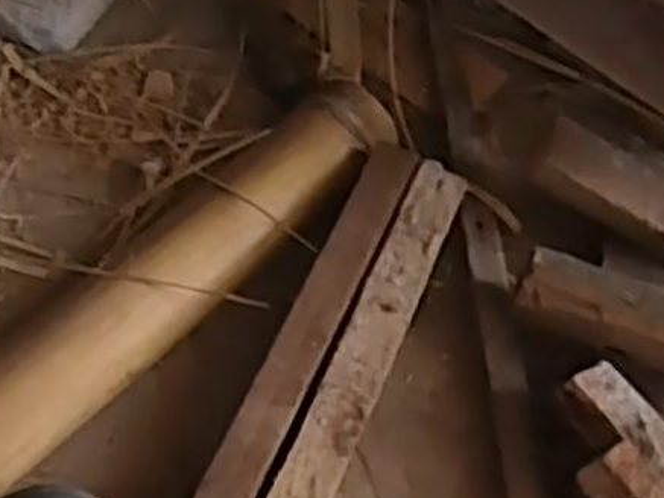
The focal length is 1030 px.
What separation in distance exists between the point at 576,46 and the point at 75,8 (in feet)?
1.599

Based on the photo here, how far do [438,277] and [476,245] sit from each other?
1.78 inches

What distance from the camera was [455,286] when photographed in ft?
2.883

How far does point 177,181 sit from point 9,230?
151 millimetres

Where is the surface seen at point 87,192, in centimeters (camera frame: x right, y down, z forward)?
(-21.6, -5.0, 89.4)

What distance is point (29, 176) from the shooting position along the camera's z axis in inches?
35.36

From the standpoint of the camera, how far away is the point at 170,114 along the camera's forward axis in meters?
0.947

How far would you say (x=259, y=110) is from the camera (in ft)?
3.091

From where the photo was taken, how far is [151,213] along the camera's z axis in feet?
2.892

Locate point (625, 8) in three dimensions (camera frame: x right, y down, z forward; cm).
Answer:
(28.5, -23.6, 102.8)

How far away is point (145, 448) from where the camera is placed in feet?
2.591

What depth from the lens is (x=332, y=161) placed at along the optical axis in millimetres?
880

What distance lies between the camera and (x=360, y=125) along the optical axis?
2.943 ft

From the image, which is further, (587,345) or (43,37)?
(43,37)

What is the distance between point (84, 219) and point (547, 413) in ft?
1.364

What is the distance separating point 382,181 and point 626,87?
29.0 centimetres

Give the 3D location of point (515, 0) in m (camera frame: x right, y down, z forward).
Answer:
(0.183, -0.249, 1.045)

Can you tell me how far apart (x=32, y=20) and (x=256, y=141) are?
25.0 centimetres

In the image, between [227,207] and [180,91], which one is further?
[180,91]

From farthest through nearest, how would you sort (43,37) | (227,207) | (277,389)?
(43,37) > (227,207) > (277,389)

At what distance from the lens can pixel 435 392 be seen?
84.0 cm

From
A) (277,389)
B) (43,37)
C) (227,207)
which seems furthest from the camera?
(43,37)

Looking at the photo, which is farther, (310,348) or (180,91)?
(180,91)
